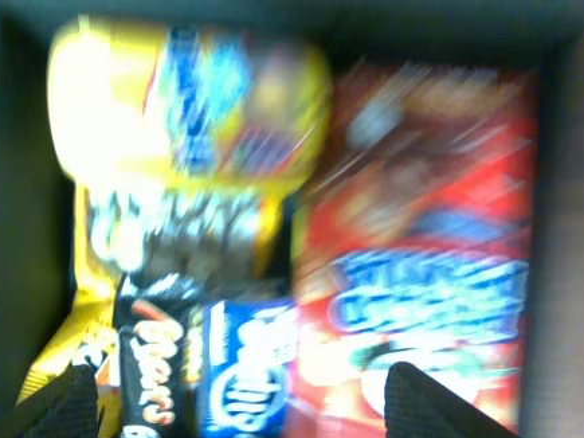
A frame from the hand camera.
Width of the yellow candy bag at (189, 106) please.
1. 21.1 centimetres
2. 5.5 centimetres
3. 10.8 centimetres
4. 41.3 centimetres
2.
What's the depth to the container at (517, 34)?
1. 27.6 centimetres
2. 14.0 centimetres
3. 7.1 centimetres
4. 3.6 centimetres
2.
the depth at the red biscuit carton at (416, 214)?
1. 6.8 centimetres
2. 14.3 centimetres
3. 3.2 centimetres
2.
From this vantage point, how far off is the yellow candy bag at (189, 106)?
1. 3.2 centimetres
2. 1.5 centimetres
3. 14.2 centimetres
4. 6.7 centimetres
3.
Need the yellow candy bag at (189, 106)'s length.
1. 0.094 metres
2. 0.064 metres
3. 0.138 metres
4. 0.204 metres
1.
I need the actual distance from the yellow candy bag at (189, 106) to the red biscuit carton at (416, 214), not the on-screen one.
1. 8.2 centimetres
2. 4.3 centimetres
1.
